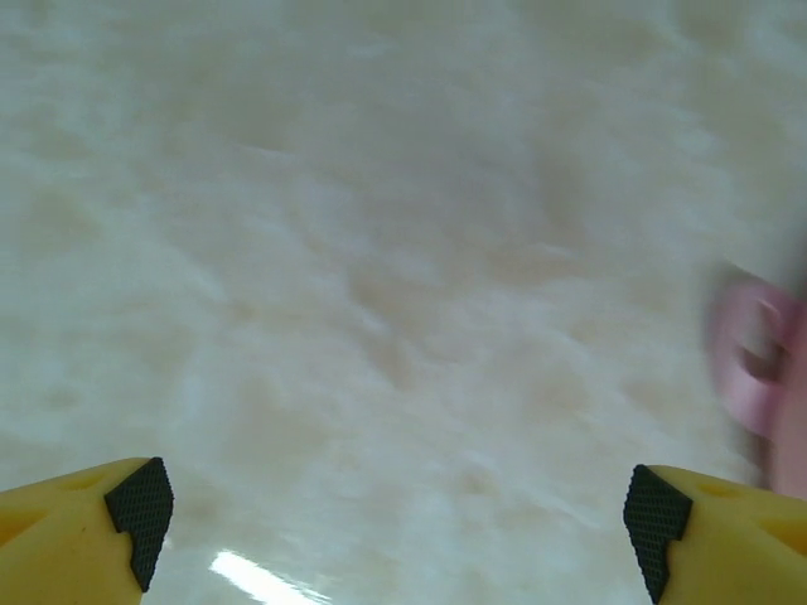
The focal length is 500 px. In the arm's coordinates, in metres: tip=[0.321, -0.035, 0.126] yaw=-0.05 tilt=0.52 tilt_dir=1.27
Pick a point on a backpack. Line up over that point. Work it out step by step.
Backpack: at (757, 366)
Where the gripper would land: (359, 400)
Offset right in the image ≈ 0.183 m
Offset up in the image ≈ 0.014 m
Image right, in the arm's axes = (cos(yaw), sin(yaw)) = (cos(-0.05), sin(-0.05)) = (0.999, -0.050)
Image up, in the arm's axes = (-sin(yaw), cos(yaw)) = (0.050, 0.999)
Move = offset right · image right + offset up · image up = 0.183 · (0.999, -0.050) + 0.014 · (0.050, 0.999) = (0.184, 0.005) m
Target = tip + move = (0.321, -0.035) + (0.184, 0.005) = (0.505, -0.030) m
Distance to move = √(0.184² + 0.005²) = 0.184 m
Lined up before moving (within 0.02 m)? 0.184 ≥ 0.02, so no
